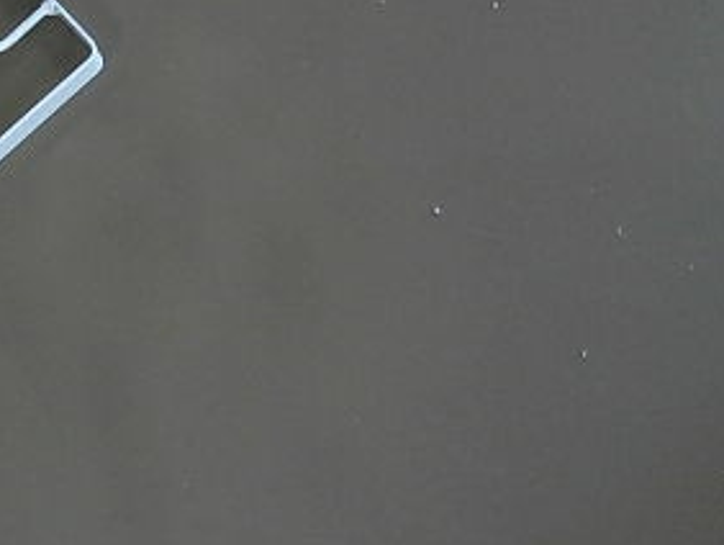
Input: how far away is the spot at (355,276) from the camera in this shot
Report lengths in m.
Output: Close to 0.411 metres.
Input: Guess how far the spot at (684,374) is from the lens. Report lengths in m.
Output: Somewhere near 0.412 metres.
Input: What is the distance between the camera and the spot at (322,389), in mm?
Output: 406 millimetres.
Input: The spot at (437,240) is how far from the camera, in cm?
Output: Roughly 41.4 centimetres from the viewpoint.
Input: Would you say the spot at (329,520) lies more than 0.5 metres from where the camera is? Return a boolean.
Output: false
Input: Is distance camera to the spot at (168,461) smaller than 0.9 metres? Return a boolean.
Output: true
